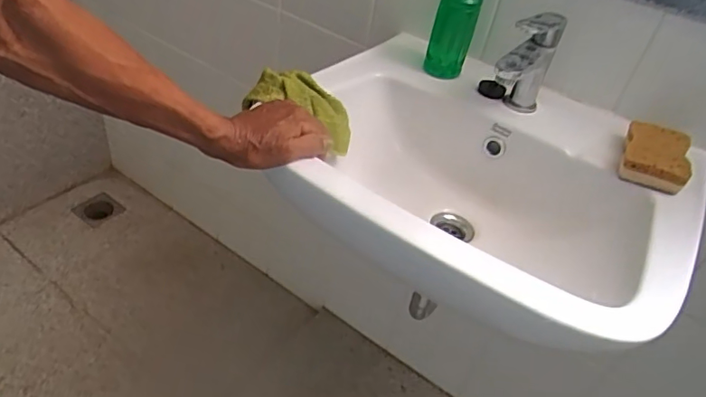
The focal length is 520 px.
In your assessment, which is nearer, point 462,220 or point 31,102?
point 462,220

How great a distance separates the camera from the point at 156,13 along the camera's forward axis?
122.6 centimetres

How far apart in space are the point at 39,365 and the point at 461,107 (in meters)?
1.121

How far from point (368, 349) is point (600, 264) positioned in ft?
2.572

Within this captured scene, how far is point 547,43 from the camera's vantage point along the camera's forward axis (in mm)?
662

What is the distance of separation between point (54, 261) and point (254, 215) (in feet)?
1.851

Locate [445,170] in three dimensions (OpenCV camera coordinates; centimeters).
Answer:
(13.4, -4.1, 76.5)

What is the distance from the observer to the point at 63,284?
137.5cm

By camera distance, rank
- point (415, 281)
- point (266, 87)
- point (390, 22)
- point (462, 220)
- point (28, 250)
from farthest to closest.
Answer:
point (28, 250)
point (390, 22)
point (462, 220)
point (266, 87)
point (415, 281)

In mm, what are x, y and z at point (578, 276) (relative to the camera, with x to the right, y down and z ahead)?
(280, 97, 664)

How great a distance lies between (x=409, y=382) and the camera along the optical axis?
1271mm

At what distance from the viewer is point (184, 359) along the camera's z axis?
1323 millimetres

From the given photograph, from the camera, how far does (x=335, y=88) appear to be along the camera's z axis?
2.426 feet

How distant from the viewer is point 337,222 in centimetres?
54.9

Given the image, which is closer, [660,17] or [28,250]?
[660,17]

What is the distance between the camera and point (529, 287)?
18.44 inches

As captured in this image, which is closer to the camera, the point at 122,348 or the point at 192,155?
the point at 122,348

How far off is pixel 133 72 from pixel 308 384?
104.7 cm

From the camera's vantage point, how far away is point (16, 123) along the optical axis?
4.476ft

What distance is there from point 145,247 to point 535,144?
1175 millimetres

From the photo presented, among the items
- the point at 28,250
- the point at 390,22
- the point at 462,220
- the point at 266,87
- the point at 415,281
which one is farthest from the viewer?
the point at 28,250

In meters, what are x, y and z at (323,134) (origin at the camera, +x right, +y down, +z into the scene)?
(-0.033, -0.070, 0.568)

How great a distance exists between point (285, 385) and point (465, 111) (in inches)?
34.19
